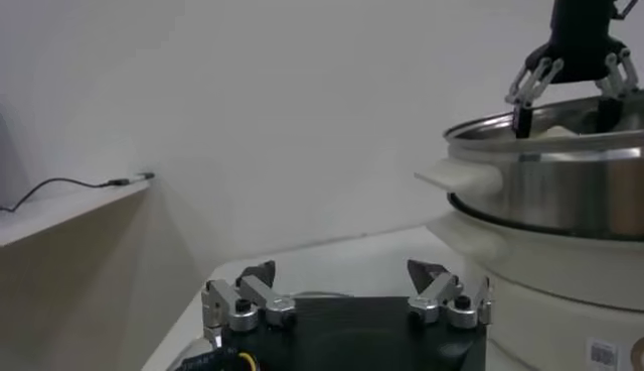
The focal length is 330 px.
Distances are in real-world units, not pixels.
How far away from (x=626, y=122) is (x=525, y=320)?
269 mm

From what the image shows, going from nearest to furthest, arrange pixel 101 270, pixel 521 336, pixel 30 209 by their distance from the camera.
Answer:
pixel 521 336
pixel 30 209
pixel 101 270

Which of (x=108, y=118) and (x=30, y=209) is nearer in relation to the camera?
(x=30, y=209)

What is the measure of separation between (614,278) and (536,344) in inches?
3.58

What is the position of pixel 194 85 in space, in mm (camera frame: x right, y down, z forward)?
(-253, -200, 638)

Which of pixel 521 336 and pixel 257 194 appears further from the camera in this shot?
pixel 257 194

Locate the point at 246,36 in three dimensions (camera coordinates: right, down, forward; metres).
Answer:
(-0.148, -0.284, 0.617)

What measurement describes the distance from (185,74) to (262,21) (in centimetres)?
17.7

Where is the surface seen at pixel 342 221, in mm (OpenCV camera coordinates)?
(37, 69, 704)

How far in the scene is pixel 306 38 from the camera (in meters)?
0.617

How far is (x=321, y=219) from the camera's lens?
2.309 ft

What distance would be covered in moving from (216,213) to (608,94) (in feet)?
2.159

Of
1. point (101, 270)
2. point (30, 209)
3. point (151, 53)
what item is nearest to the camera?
point (30, 209)

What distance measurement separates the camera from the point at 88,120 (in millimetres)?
653

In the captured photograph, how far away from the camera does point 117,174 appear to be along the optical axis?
68.0cm

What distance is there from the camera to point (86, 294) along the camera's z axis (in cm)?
74.5

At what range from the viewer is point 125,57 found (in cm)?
62.5

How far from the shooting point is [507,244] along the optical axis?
273 millimetres

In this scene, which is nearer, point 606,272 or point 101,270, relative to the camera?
point 606,272

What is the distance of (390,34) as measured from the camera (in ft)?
2.018

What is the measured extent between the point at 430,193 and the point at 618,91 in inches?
14.52

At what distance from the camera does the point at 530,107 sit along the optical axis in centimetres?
37.2

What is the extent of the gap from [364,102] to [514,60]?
0.295 metres
